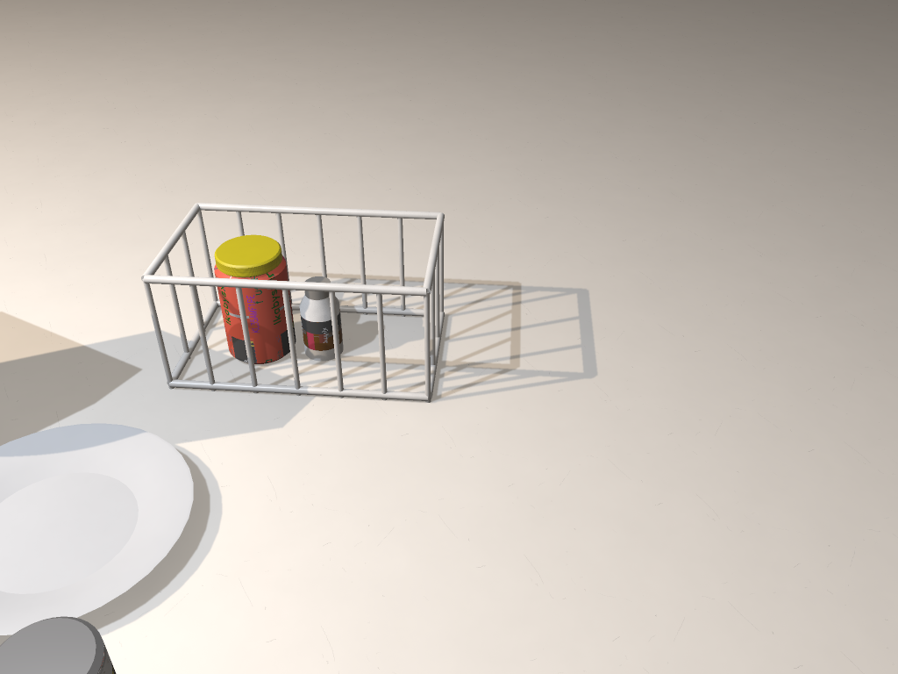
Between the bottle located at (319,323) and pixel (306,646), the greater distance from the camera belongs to the bottle located at (319,323).
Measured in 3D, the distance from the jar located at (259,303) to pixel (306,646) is 389 millimeters.
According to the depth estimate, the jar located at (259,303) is 914 millimeters from the camera.
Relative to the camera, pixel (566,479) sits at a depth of 818 millimeters.
